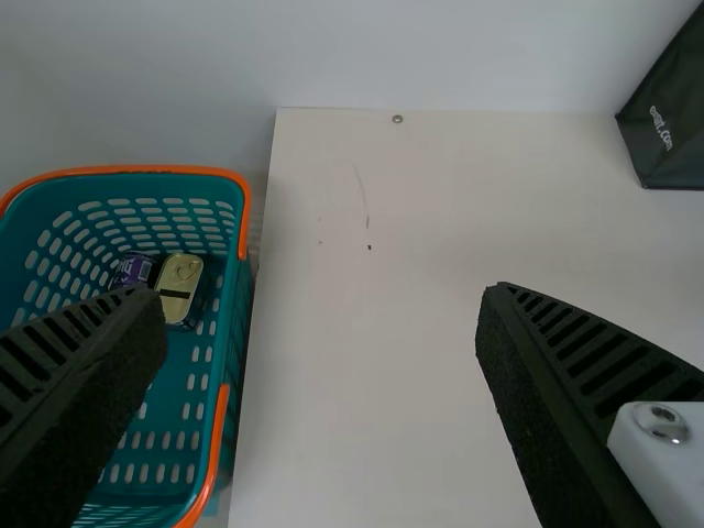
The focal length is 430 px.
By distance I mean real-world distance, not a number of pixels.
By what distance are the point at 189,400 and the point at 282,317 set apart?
0.631 feet

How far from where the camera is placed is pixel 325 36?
50.6 cm

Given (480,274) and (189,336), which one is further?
(189,336)

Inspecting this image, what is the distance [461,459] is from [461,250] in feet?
0.720

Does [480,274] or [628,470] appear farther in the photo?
[480,274]

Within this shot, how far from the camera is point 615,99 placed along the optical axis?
1.896 ft

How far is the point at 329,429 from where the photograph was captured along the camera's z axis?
0.404 metres

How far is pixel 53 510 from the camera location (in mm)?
70

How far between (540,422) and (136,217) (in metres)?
0.557

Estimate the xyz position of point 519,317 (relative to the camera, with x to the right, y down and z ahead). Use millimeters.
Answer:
(38, 14, 97)

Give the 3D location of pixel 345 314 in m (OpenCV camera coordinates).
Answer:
(-0.006, 0.060, 0.456)

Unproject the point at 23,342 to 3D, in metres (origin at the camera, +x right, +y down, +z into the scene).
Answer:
(-0.065, 0.017, 0.084)

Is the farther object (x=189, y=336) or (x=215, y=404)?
(x=189, y=336)

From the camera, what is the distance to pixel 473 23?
491 millimetres

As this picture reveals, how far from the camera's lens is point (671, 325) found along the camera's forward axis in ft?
1.483

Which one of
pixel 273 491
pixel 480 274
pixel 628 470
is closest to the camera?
pixel 628 470

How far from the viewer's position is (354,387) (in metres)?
0.422

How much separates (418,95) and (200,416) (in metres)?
0.500

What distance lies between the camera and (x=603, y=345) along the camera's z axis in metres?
0.083

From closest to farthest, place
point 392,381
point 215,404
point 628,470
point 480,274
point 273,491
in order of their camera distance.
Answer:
1. point 628,470
2. point 215,404
3. point 273,491
4. point 392,381
5. point 480,274

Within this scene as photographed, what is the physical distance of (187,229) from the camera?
558mm

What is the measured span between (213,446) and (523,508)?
272 mm

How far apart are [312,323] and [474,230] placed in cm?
21.8
